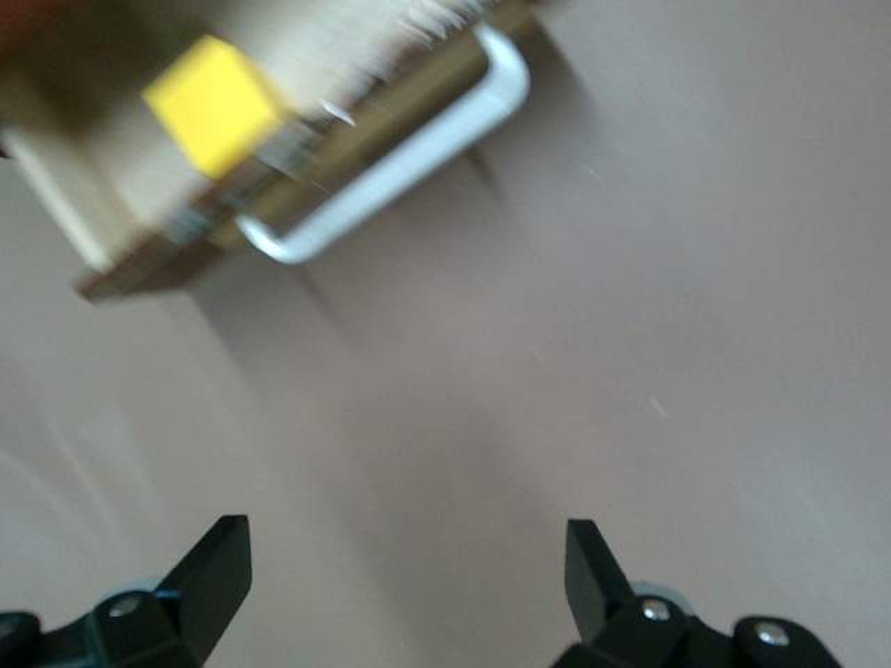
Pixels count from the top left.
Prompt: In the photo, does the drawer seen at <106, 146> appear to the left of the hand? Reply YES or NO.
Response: YES.

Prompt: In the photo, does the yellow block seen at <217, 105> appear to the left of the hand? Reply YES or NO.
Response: YES.

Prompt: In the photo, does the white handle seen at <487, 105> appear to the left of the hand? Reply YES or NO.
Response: NO.

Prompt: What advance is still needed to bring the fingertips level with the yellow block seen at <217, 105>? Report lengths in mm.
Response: Around 126 mm.

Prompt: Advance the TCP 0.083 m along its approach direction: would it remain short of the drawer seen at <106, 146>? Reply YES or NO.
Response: YES.

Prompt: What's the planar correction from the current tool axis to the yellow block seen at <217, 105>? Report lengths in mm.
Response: Left by 104 mm; up by 163 mm.

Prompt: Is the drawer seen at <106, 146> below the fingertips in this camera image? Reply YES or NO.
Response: NO.

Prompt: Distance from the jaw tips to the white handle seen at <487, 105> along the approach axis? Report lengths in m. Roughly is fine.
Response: Around 0.14 m.

